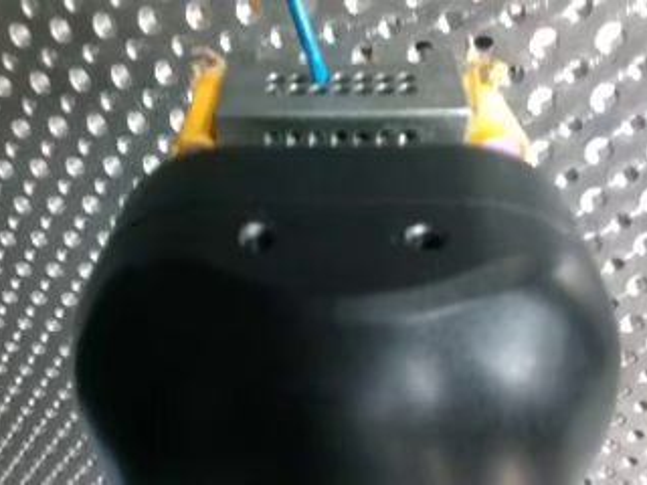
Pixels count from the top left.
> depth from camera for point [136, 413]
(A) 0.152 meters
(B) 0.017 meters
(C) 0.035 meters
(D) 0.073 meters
(D)
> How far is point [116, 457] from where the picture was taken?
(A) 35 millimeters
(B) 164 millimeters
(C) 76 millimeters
(C)
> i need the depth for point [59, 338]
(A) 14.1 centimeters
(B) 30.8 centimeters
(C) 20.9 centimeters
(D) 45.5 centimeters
(B)
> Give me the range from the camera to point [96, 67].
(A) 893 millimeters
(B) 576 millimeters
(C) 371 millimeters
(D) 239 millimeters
(D)
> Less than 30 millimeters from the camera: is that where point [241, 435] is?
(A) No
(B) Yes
(A)
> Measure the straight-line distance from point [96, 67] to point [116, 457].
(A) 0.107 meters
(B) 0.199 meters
(B)
